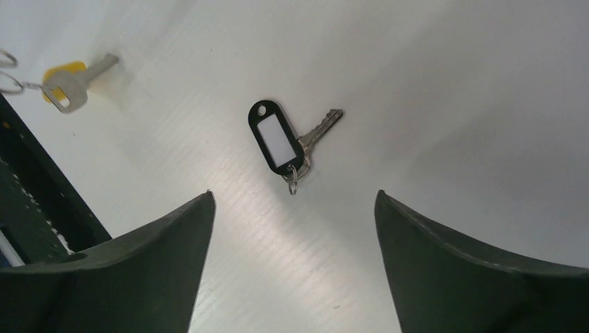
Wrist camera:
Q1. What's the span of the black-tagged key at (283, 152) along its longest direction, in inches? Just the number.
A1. 1.8

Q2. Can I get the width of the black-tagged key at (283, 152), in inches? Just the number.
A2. 0.9

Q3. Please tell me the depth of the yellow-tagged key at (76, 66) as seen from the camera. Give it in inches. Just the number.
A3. 8.2

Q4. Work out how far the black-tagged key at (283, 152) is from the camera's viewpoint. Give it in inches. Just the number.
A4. 7.2

